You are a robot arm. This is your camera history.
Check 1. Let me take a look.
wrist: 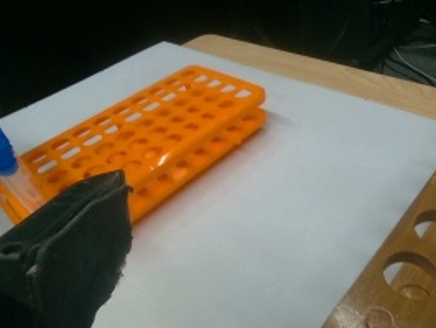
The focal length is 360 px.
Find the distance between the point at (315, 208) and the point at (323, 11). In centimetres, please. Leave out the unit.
143.7
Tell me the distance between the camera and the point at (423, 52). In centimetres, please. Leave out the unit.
172.0
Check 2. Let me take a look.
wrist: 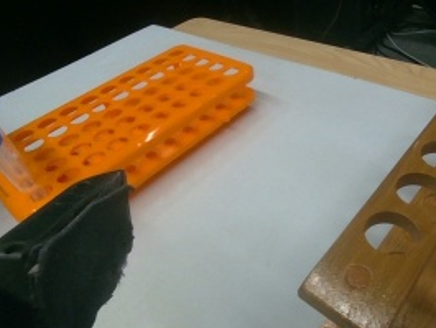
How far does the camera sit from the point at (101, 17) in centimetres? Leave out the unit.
123.2
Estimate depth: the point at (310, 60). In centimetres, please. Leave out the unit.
49.1
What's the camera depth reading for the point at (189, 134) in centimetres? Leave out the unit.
34.2
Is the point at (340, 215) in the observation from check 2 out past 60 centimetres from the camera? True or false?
False
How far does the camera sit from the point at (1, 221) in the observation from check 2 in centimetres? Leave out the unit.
33.7
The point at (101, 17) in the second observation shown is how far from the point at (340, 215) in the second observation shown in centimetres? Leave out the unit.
120.0
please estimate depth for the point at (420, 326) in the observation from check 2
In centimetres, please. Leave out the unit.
17.9
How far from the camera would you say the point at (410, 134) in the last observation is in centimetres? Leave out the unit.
31.0
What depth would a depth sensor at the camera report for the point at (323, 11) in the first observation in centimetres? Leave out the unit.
149.2
